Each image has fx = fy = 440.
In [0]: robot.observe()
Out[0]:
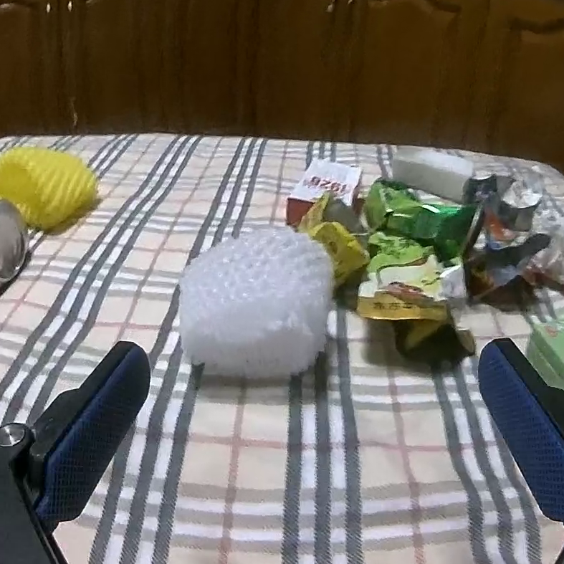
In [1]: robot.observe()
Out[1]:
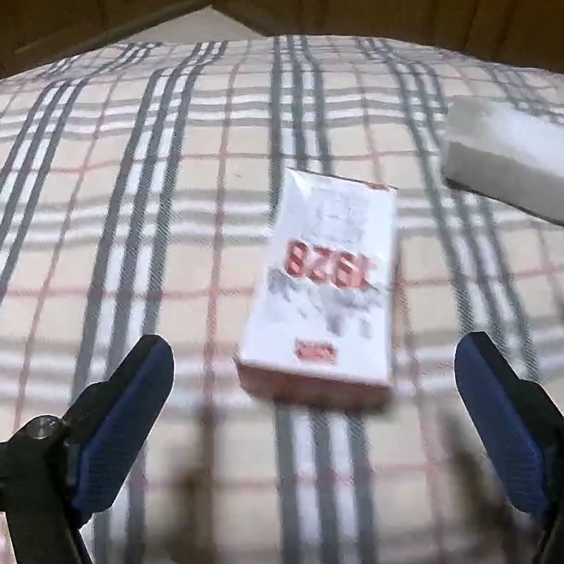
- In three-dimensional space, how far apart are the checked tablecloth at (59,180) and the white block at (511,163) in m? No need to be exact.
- The distance is about 0.23 m.
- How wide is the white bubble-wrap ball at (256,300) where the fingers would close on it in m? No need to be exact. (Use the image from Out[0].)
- About 0.08 m.
